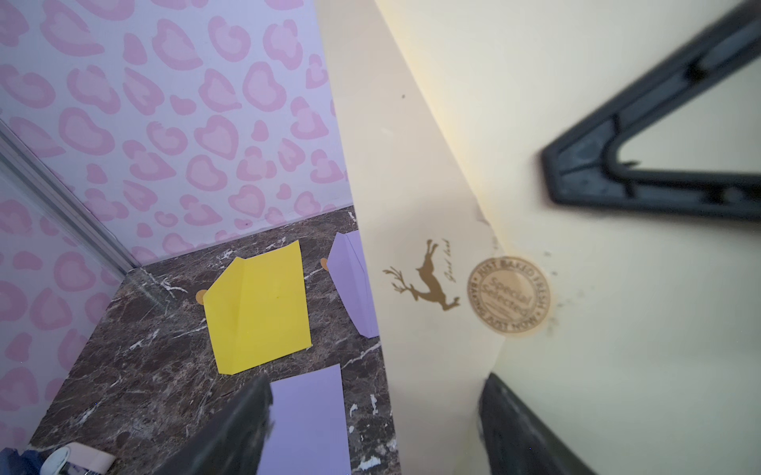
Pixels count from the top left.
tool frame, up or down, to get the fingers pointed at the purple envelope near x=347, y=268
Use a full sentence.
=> To aim directly at the purple envelope near x=347, y=268, the end effector must shift, in its own frame, down.
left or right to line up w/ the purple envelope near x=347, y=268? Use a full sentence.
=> The lateral correction needed for the purple envelope near x=347, y=268 is to the left.
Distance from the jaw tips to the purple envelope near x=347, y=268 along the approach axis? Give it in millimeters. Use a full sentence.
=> For the fingertips to be even with the purple envelope near x=347, y=268, the arm must advance 318 millimeters.
